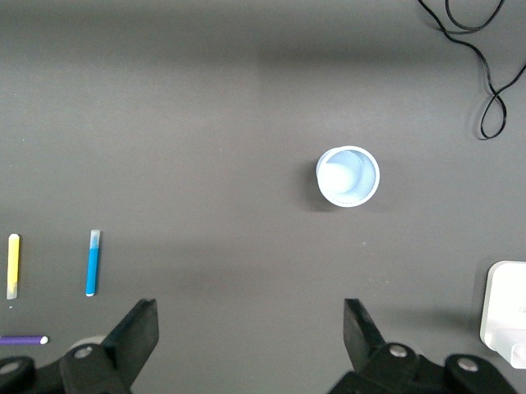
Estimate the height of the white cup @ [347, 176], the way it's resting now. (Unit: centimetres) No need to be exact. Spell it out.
nine centimetres
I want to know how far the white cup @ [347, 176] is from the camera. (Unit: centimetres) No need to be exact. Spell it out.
fifty-six centimetres
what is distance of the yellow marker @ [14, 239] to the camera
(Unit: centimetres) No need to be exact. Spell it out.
sixty-one centimetres
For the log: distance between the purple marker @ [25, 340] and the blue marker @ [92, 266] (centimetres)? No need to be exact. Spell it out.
twenty-two centimetres
